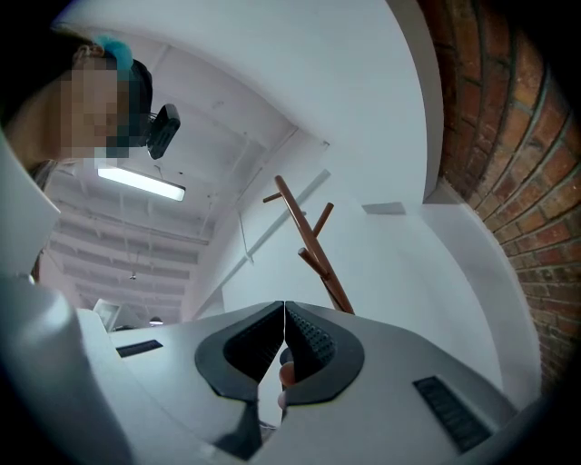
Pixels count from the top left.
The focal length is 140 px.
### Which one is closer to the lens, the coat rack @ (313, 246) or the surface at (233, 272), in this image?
The coat rack @ (313, 246).

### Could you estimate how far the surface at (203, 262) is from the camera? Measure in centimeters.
279 cm.

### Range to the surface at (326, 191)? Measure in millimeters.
1032 mm.

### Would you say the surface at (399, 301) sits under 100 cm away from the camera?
Yes.

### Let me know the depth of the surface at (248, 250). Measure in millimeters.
1524 mm.

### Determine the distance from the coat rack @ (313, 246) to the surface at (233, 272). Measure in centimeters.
175 cm.

